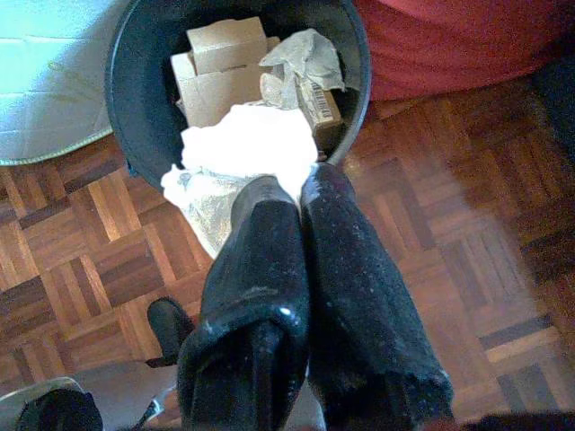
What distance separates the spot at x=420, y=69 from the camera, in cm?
About 51.6 cm
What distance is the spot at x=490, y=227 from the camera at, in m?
About 0.649 m
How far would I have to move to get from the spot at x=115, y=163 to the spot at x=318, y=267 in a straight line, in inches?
About 29.3 in
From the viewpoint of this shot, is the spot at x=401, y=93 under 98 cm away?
Yep
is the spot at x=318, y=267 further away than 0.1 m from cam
Nope
